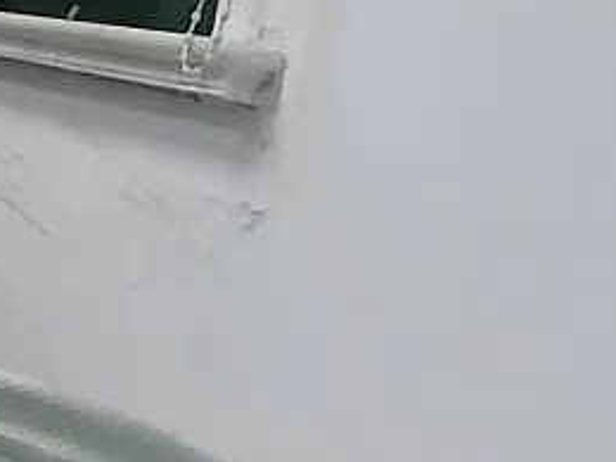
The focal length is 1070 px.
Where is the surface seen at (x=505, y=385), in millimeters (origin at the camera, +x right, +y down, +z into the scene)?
(88, 69, 488)

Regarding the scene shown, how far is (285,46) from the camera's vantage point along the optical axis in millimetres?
570

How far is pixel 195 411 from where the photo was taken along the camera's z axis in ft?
1.996

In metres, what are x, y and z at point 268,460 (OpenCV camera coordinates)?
(-0.020, 0.125, 0.573)

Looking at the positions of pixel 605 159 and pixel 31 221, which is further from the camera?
pixel 31 221

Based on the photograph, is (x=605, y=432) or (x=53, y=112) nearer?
(x=605, y=432)

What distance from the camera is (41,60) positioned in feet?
2.251

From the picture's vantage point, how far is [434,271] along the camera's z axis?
0.511m

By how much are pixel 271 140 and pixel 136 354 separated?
0.531 feet

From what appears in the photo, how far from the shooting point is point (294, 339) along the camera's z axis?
0.563 meters

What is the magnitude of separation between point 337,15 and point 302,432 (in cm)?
21.3

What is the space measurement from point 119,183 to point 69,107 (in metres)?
0.069

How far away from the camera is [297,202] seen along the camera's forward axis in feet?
1.853

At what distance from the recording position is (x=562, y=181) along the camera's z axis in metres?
0.473

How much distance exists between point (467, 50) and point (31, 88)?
1.074ft

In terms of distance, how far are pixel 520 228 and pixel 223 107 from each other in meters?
0.192

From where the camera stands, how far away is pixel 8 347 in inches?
28.55

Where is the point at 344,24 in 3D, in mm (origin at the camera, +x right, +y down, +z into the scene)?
(17, -101, 545)

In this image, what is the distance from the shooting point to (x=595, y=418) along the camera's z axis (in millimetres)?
462

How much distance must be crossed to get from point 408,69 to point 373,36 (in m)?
0.027
